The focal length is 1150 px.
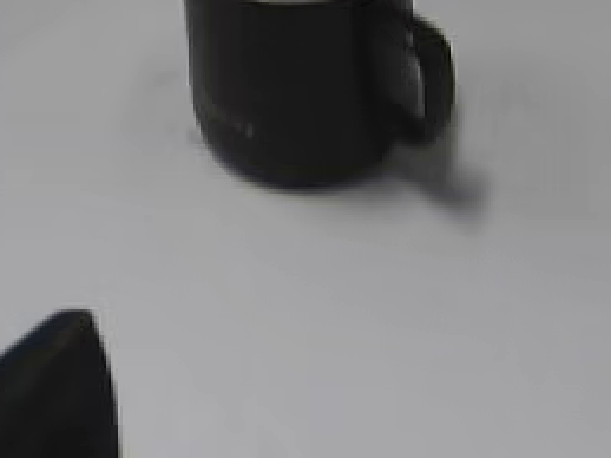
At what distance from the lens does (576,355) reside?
407 mm

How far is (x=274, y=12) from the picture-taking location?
0.388 metres

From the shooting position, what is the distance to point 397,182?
46.7cm

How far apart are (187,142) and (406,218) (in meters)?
0.100

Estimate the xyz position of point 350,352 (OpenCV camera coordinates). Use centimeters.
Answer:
(1.6, 4.4, 41.5)

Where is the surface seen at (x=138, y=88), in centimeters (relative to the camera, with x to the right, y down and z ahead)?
(-7.2, -6.1, 51.4)

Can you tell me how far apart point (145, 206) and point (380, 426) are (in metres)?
0.137

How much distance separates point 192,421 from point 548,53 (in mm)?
235

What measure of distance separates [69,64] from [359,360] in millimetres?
205

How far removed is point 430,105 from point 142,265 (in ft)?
0.417

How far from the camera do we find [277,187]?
469mm

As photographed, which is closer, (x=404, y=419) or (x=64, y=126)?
(x=404, y=419)

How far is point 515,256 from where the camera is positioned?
0.439m

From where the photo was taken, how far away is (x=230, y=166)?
47.5cm

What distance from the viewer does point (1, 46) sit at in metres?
0.538

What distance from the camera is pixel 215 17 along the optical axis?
40.1 centimetres

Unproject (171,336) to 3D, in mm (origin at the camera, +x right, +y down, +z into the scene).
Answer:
(-47, 38, 425)

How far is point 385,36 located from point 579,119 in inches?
4.79

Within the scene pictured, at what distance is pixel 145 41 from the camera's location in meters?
0.535

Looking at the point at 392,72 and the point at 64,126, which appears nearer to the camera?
the point at 392,72
